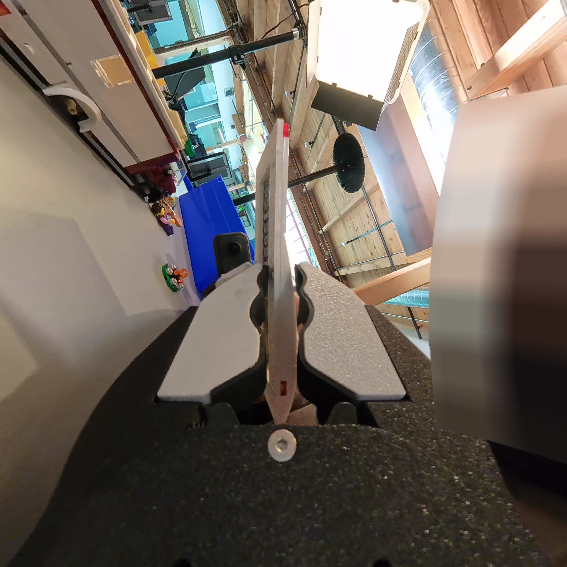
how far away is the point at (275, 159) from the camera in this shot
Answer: The point at (275, 159) sits about 0.127 m away.
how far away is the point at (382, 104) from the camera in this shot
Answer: The point at (382, 104) sits about 0.698 m away.
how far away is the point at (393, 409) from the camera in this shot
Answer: The point at (393, 409) sits about 0.060 m away.
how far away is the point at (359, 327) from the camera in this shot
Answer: The point at (359, 327) sits about 0.084 m away.
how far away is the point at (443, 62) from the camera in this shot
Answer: The point at (443, 62) sits about 1.658 m away.
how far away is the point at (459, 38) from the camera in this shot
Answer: The point at (459, 38) sits about 2.065 m away.
